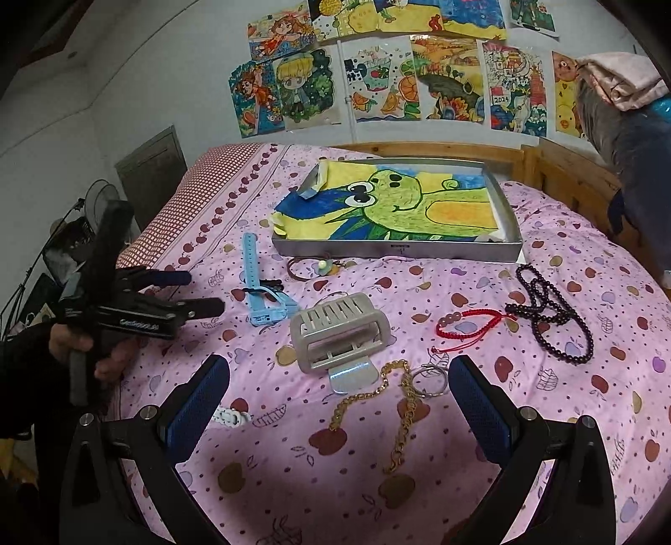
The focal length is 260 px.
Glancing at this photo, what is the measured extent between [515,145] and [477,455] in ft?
3.614

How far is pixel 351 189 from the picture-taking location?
47.1cm

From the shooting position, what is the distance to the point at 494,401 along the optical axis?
69mm

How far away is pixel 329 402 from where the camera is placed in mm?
139

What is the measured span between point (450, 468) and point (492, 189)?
0.442 metres

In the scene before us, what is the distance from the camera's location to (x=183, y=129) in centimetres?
107.4

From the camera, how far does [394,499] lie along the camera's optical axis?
3.38 inches

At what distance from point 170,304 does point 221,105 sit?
1254 millimetres

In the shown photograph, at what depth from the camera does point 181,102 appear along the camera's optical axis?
962 millimetres

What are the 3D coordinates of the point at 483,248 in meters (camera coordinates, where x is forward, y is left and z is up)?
(0.279, -0.180, 0.042)

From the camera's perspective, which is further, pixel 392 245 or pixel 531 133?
pixel 531 133

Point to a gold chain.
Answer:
(409, 403)

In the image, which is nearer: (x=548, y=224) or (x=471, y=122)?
(x=548, y=224)

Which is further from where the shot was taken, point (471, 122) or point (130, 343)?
point (471, 122)

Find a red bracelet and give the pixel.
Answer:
(470, 325)

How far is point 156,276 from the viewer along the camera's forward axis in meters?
0.250

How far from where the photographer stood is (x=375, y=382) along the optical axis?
0.150 meters

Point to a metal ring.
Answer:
(428, 380)

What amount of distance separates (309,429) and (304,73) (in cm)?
115.5

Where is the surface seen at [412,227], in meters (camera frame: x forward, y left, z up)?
(0.369, -0.112, 0.083)
